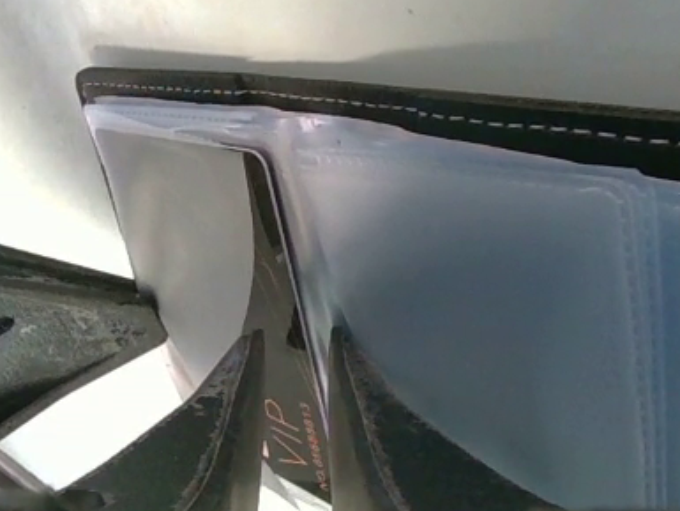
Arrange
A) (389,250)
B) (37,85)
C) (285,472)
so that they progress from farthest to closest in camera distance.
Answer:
(37,85) → (285,472) → (389,250)

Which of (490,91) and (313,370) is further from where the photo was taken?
(313,370)

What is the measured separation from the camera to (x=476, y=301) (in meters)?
0.11

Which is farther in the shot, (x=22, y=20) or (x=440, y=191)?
(x=22, y=20)

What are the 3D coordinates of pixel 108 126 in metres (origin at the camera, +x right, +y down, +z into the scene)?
(-0.051, -0.028, 0.164)

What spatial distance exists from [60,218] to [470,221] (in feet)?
0.56

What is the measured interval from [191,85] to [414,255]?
0.06 meters

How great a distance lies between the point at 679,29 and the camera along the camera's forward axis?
83 millimetres

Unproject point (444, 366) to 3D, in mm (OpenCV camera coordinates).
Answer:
(16, 18, 120)

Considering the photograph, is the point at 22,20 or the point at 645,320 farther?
the point at 22,20

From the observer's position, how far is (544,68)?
97 mm

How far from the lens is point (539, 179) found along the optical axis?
97 millimetres

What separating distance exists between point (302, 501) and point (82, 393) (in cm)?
15.0

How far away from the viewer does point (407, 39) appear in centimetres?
11.0

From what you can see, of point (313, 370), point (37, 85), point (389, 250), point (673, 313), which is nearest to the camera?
point (673, 313)

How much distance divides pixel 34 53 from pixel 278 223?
107 millimetres

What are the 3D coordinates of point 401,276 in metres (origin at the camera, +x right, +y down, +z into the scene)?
(0.009, 0.003, 0.120)

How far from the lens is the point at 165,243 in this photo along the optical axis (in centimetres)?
16.7

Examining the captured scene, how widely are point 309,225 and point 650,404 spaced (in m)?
0.06

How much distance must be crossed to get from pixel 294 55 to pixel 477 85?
0.121 feet

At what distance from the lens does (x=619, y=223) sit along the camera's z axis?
90 millimetres

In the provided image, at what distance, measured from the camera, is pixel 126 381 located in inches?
10.54

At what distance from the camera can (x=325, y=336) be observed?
14.0 centimetres
